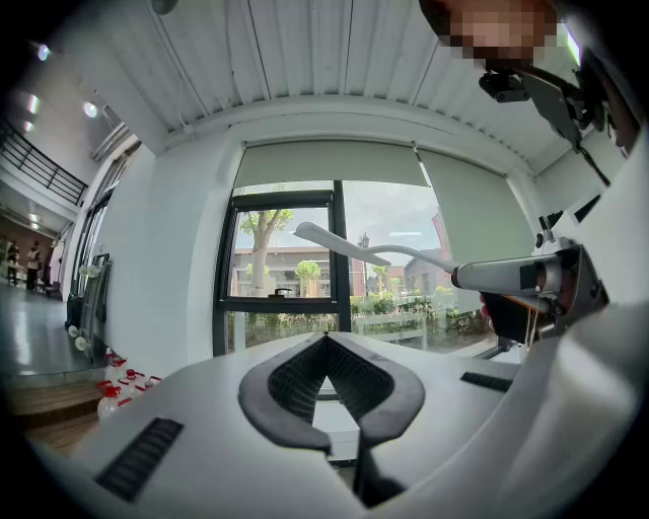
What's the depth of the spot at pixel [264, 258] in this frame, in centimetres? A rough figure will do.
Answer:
120 cm
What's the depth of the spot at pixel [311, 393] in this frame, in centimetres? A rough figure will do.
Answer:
8 cm
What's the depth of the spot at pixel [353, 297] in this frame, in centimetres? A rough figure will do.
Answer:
108 cm
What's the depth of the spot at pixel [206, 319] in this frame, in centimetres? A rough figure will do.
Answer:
87 cm
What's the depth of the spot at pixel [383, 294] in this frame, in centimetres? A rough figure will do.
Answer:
109 cm
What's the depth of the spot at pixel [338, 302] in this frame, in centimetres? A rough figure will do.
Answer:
99 cm
